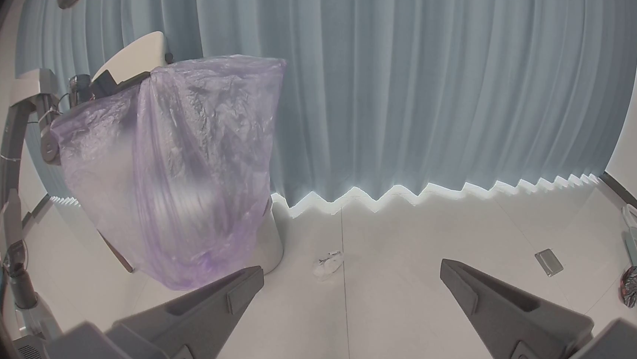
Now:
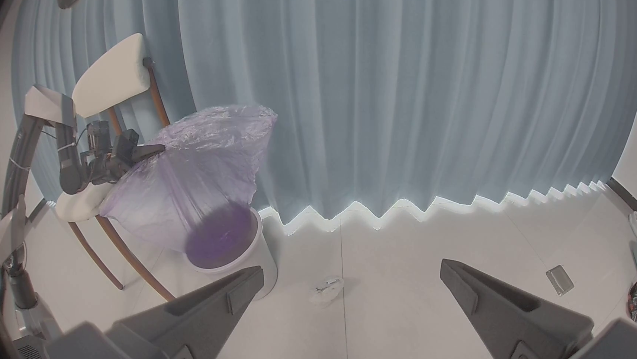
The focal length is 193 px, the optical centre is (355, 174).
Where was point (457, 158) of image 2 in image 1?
[446, 147]
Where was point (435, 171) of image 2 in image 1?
[426, 158]
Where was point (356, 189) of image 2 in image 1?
[355, 175]
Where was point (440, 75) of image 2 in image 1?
[428, 72]
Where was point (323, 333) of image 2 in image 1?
[325, 302]
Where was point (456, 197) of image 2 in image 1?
[447, 183]
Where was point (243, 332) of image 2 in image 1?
[251, 303]
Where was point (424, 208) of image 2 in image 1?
[417, 193]
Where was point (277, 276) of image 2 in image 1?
[282, 256]
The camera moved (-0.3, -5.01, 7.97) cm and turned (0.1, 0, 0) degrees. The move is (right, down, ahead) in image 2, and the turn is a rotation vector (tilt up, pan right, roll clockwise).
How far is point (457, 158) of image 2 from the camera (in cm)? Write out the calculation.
In image 1: (446, 147)
Lens distortion: too large to triangulate
Estimated depth ≈ 66.7 cm
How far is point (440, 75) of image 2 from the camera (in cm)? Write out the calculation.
In image 1: (428, 72)
Lens distortion: too large to triangulate
Estimated depth ≈ 48.3 cm
